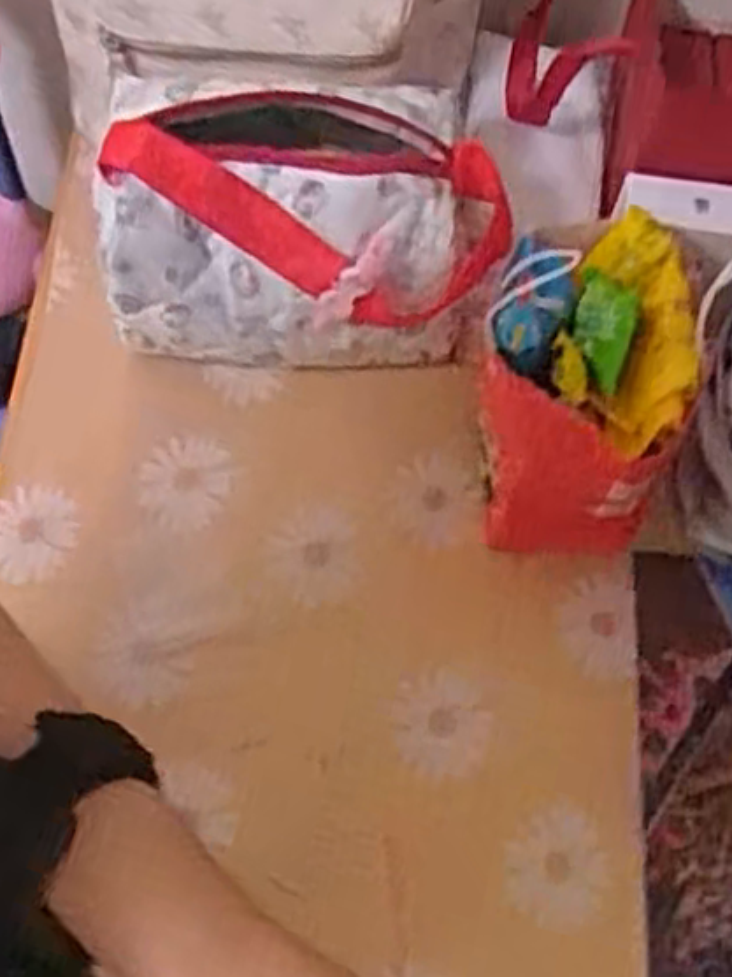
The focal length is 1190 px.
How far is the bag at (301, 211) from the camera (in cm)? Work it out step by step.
Edge pixels: (97, 221), (513, 221)
Real span ≈ 23.5 cm
Span in the image = 513 − 97 = 416 px
Depth = focal length × real span ÷ span in the image = 1190 × 23.5 ÷ 416 = 67.2 cm
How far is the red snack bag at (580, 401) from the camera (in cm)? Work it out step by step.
Edge pixels: (622, 211), (622, 549)
Real span ≈ 17.9 cm
Span in the image = 549 − 211 = 338 px
Depth = focal length × real span ÷ span in the image = 1190 × 17.9 ÷ 338 = 63.0 cm
